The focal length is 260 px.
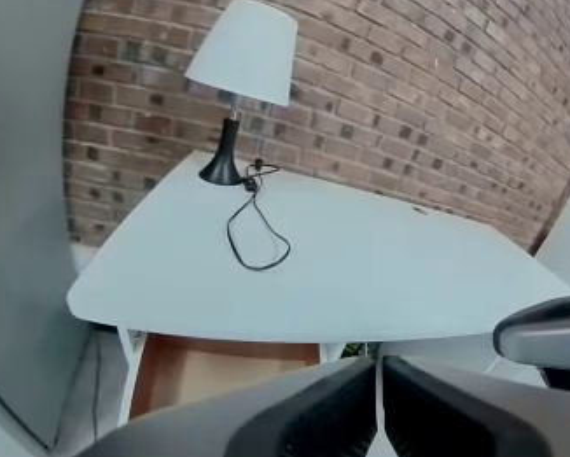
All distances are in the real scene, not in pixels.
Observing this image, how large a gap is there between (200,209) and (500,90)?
107.4 centimetres

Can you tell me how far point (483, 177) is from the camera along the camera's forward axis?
2.897 ft

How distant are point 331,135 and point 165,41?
533 mm

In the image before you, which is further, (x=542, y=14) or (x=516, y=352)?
(x=542, y=14)

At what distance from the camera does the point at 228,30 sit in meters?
0.432

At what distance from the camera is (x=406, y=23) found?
0.611 metres

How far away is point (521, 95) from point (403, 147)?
59.5 cm

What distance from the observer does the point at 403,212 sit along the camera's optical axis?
766 millimetres

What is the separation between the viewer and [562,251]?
91.6 cm

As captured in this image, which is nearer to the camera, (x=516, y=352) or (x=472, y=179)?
(x=516, y=352)

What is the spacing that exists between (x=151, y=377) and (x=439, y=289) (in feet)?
1.721

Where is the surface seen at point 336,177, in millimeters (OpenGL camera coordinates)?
(162, 166, -846)

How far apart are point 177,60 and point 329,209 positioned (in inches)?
22.25

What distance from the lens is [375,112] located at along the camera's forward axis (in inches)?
29.45

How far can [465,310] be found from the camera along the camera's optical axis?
0.371m

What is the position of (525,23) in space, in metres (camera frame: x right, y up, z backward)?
(0.822, 0.802, -0.563)

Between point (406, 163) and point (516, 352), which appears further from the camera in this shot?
point (406, 163)

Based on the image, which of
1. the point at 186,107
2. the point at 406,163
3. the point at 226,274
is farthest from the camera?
the point at 406,163

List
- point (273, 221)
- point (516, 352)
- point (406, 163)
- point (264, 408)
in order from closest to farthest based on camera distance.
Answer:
point (264, 408)
point (516, 352)
point (273, 221)
point (406, 163)

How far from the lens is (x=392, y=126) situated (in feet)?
2.535

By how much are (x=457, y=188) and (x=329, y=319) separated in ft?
2.954

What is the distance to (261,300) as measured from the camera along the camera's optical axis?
0.323 metres

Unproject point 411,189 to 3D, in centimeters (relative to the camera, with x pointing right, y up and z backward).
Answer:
(45.7, 14.6, -88.8)
